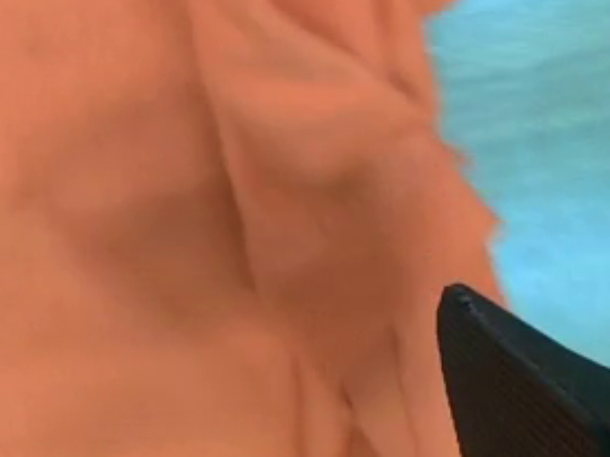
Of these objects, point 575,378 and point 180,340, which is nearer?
point 575,378

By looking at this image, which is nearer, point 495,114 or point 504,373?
point 504,373

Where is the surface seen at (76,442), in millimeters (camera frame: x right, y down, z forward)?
(-55, 51, 207)

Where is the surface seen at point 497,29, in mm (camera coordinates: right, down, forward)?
(42, -43, 192)

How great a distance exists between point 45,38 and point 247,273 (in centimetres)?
6.9

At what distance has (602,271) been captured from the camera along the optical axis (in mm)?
207

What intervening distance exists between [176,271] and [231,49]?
0.053 meters

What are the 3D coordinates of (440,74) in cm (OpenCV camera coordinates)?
(2.9, -3.4, 19.3)

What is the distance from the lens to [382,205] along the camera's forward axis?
0.195 meters

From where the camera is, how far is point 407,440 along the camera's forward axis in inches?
8.41

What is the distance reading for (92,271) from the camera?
197 mm

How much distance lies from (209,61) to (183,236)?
0.134ft

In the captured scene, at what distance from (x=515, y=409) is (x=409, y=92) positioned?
0.304 feet

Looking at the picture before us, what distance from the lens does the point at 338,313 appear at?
0.204 meters

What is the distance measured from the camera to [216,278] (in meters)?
0.200

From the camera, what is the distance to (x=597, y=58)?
19.5 centimetres

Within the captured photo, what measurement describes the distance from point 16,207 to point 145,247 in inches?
1.19

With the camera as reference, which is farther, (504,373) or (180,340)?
(180,340)

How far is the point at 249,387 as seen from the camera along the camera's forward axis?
0.207 m

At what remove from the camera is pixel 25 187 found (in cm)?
19.1
